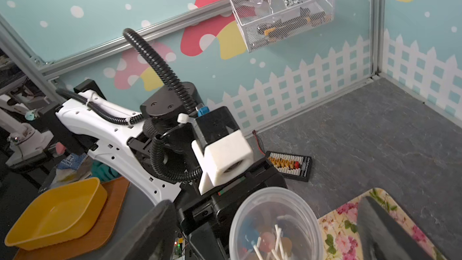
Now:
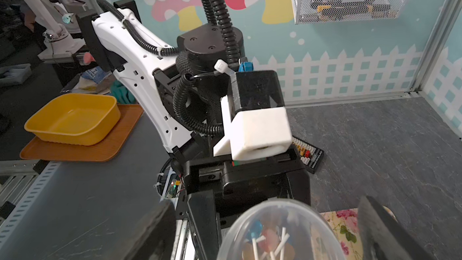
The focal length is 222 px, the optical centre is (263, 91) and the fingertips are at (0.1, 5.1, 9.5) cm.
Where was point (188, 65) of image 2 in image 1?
[155, 128]
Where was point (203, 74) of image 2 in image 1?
[170, 131]
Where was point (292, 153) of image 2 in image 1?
[265, 163]
